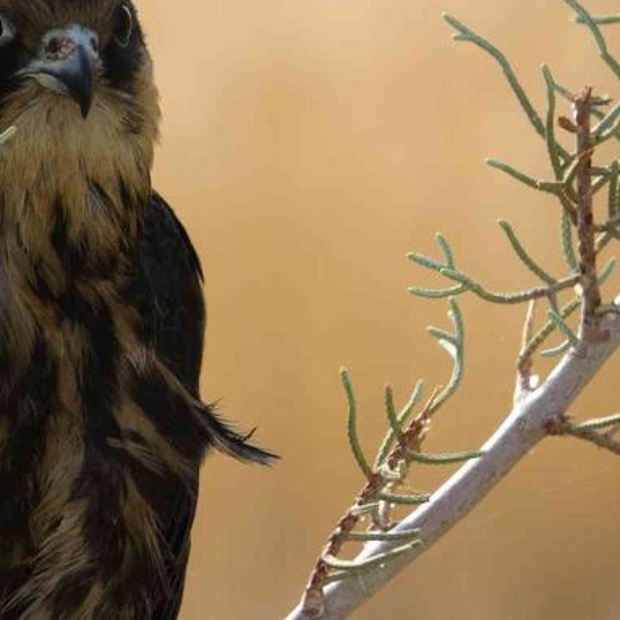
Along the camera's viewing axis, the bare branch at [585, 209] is 0.428 metres out.
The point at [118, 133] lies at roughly 0.468 metres from the camera.
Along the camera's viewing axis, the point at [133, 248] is 0.487 metres out.
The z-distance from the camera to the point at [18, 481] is 0.471 metres.
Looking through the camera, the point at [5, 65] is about 0.456 metres away.
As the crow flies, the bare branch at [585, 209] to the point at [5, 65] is 0.111 metres.
